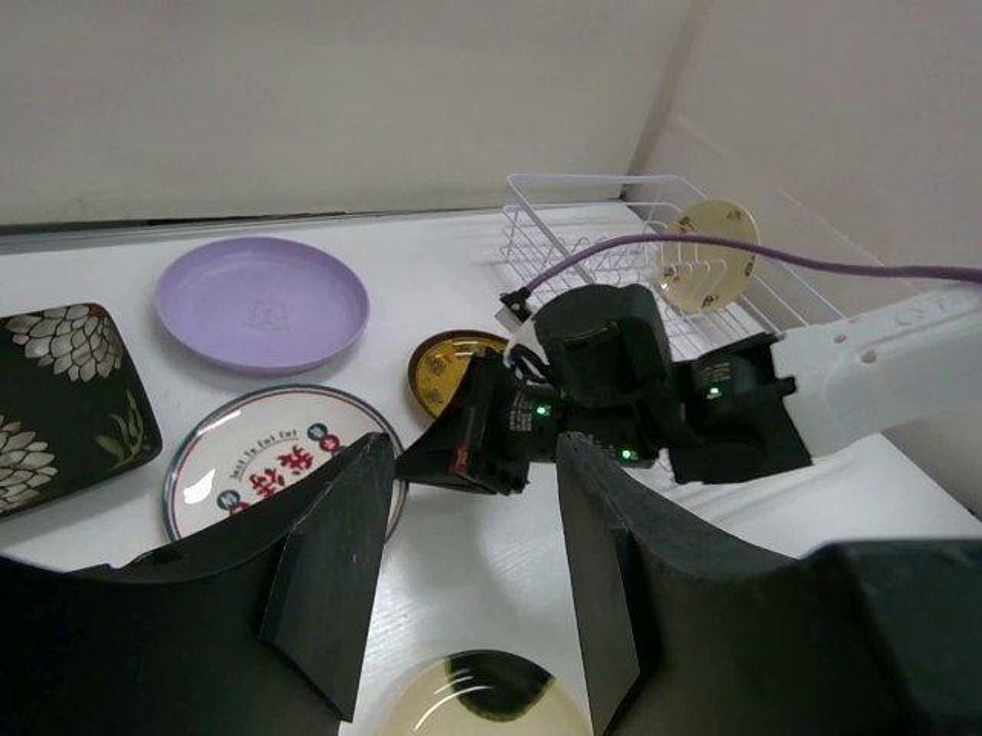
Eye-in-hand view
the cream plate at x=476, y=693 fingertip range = 12.6 inches
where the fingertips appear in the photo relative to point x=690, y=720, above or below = above
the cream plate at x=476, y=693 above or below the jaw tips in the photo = below
